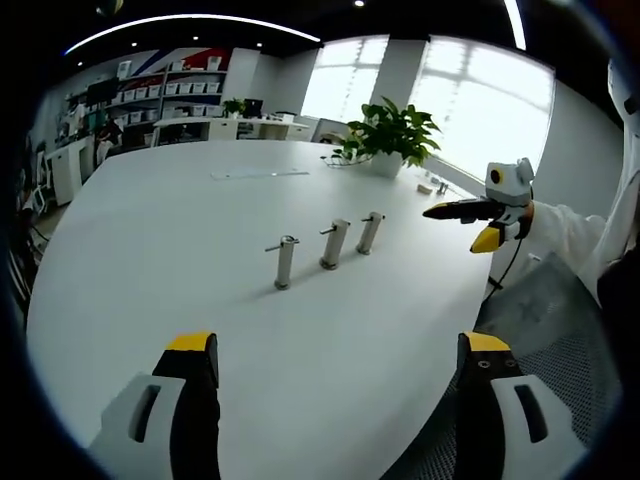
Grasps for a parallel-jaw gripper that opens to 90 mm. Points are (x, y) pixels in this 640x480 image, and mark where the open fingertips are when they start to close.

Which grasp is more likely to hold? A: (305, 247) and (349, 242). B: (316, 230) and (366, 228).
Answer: A

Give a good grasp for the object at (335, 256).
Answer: [[320, 236], [345, 252]]

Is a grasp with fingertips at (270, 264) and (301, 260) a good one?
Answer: Yes

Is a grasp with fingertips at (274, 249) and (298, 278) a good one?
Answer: Yes

